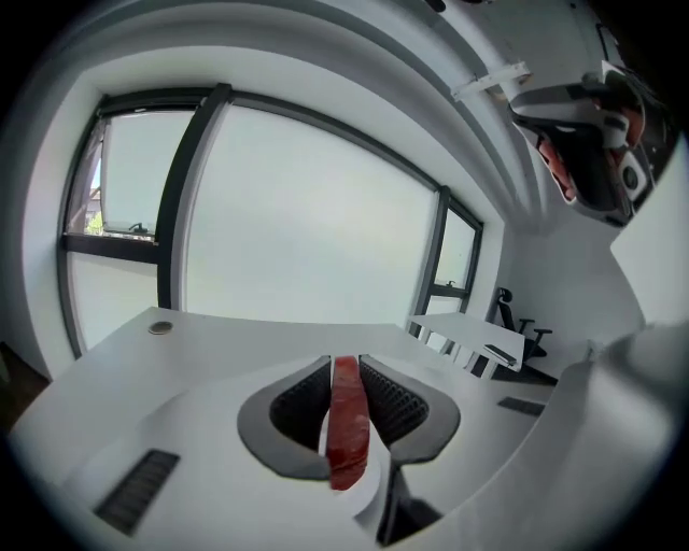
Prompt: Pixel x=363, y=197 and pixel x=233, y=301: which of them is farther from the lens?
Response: pixel x=363, y=197

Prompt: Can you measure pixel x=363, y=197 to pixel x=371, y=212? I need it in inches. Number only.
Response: 4.3

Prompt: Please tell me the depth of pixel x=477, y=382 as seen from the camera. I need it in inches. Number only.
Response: 12.8

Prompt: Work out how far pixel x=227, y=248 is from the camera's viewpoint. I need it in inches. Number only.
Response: 26.5

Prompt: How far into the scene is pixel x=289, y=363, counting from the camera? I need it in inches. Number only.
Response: 12.3

